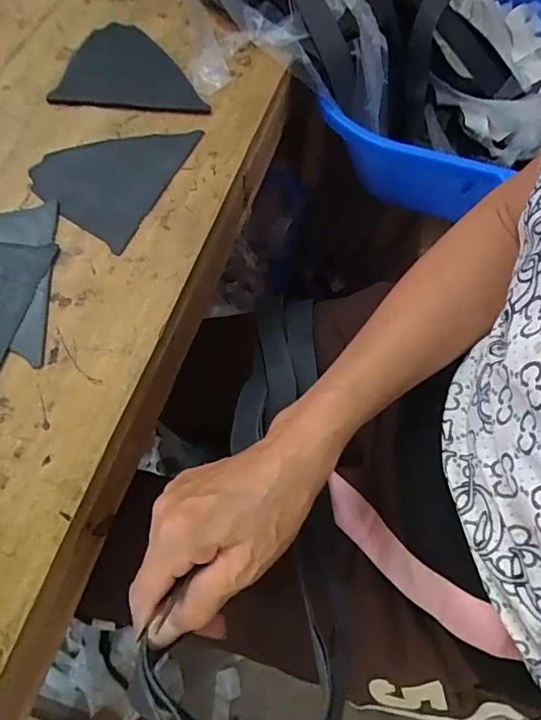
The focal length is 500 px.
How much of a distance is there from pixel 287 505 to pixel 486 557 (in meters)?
0.117

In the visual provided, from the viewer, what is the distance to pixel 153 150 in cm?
42.3

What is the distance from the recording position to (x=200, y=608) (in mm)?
249

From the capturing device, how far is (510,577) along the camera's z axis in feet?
0.871

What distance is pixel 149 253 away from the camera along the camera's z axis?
380 millimetres

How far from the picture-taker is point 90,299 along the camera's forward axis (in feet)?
1.193

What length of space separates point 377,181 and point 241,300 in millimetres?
437

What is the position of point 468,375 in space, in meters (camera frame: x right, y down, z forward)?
(0.129, 0.010, 0.326)

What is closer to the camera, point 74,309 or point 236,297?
point 74,309

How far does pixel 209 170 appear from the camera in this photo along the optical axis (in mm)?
415

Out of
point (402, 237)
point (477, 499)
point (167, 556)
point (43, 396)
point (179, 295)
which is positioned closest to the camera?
point (167, 556)

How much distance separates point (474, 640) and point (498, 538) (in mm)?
88

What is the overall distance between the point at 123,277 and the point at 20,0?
0.348m

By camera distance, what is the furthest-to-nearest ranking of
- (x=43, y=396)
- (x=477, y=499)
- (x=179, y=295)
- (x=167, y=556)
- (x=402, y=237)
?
1. (x=402, y=237)
2. (x=179, y=295)
3. (x=43, y=396)
4. (x=477, y=499)
5. (x=167, y=556)

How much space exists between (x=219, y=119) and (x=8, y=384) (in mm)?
278

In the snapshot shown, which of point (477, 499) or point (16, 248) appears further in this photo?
point (16, 248)

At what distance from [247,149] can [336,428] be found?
26.2 centimetres

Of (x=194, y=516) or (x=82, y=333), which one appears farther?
(x=82, y=333)

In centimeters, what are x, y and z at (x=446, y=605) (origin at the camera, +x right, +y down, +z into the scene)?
(11.3, 15.8, 32.2)

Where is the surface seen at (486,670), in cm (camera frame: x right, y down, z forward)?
(13.9, 20.0, 32.3)

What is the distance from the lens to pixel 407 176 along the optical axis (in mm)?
541

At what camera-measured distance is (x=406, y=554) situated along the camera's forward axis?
1.132 ft

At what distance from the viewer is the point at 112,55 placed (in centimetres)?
47.5
